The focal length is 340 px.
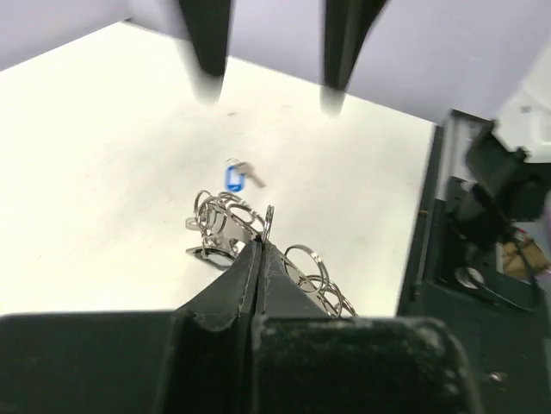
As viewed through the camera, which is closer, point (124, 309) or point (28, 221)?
point (124, 309)

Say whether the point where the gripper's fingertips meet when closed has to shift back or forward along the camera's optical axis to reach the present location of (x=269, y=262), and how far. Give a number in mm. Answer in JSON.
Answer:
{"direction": "back", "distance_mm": 34}

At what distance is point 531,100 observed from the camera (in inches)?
11.71

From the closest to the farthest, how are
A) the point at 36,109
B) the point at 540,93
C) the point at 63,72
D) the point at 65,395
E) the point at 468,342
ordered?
the point at 65,395 → the point at 540,93 → the point at 468,342 → the point at 36,109 → the point at 63,72

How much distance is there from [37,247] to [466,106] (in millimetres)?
702

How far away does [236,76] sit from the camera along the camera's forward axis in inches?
25.19

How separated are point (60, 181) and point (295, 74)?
0.492m

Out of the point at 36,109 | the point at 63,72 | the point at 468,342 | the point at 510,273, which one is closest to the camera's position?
the point at 468,342

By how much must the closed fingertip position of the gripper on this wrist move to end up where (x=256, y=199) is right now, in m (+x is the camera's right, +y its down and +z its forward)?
(-0.018, -0.032, 0.287)

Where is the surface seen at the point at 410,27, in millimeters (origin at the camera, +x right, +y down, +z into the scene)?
(233, -313, 572)

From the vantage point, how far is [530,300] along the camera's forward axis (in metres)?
0.378

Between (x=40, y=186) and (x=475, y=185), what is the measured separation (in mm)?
523

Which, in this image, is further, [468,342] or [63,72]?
[63,72]

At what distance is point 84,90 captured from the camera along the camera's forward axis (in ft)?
1.819

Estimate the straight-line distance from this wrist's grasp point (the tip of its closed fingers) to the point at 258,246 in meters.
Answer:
0.014

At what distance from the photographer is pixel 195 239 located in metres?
0.385

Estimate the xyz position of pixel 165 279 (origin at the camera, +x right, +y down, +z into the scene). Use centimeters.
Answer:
(-11.1, 7.1, 34.8)

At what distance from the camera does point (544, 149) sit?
0.296 m

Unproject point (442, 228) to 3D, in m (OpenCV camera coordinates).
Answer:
(0.217, 0.022, 0.434)

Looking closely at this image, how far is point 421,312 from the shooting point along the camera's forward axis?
0.357 metres

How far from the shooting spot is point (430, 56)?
1.935 ft

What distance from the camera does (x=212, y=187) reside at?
0.442 m

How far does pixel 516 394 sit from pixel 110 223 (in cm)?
44.6

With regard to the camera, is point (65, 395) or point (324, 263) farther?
point (324, 263)

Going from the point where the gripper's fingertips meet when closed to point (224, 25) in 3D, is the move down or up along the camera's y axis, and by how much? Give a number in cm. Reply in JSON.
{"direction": "up", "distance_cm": 10.2}

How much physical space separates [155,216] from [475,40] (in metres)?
0.569

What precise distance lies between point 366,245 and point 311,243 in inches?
2.67
